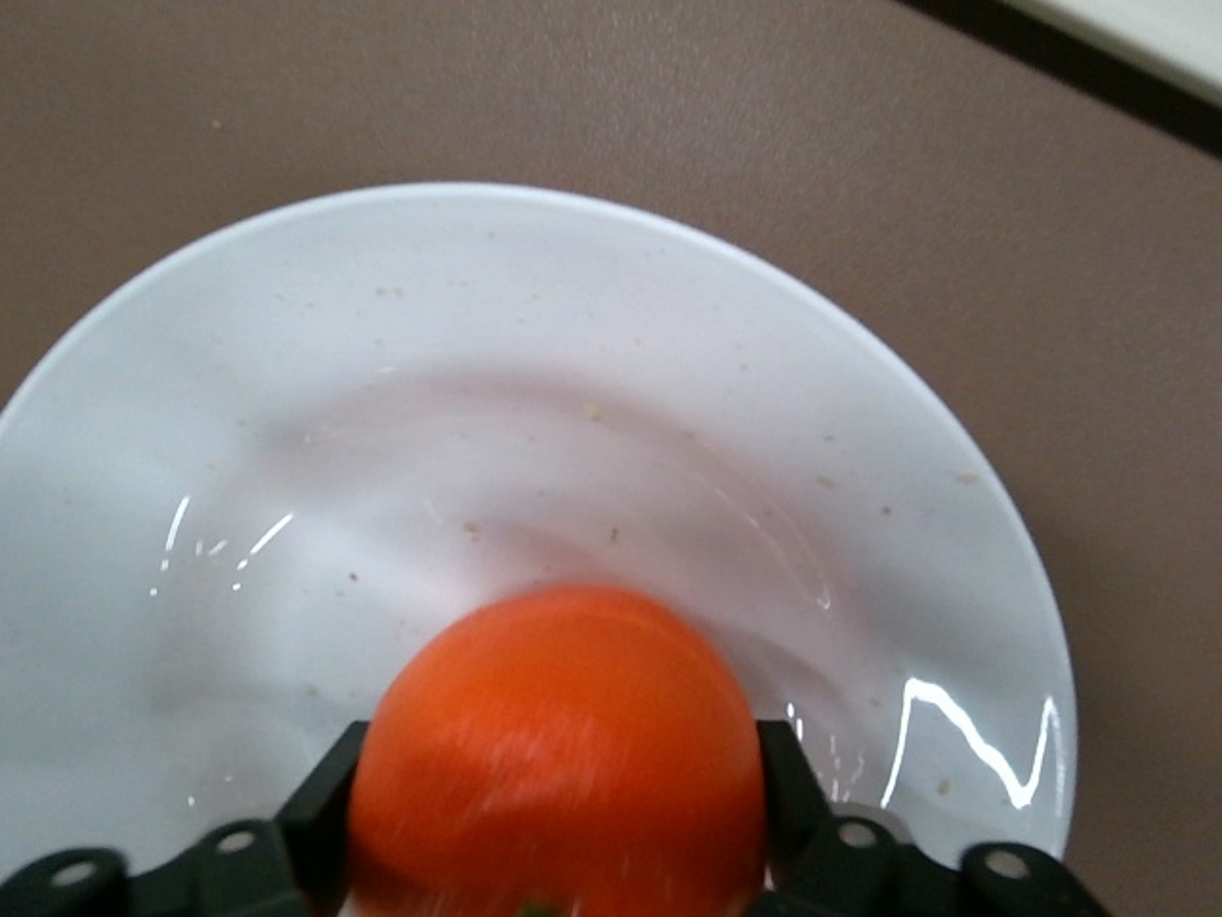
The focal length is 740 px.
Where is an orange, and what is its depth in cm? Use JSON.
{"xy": [562, 753], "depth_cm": 11.1}
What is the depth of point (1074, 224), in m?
0.144
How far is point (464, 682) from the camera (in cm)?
11.9
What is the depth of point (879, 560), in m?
0.149
